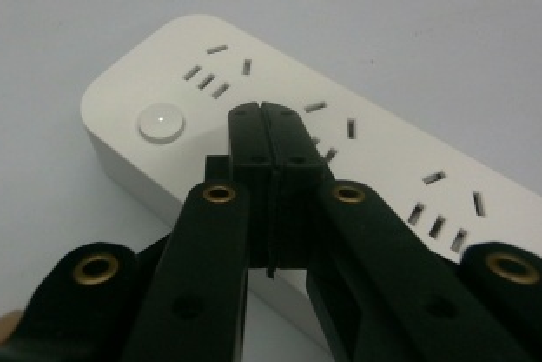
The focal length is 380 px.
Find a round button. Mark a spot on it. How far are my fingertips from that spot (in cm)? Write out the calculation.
Where the fingertips would meet: pixel (266, 160), depth ≈ 11.2 cm
Round button: pixel (160, 122), depth ≈ 12.6 cm
Forward = object depth - fingertip depth = 12.6 - 11.2 = 1.4 cm
Right of the fingertips ≈ -3.4 cm
Down from the fingertips ≈ -1.2 cm
Total distance = √(forward² + right² + down²) = √(1.4² + (-3.4)² + (-1.2)²) = 3.9 cm
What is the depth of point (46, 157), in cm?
15.5
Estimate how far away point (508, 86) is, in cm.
17.7
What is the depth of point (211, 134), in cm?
12.6
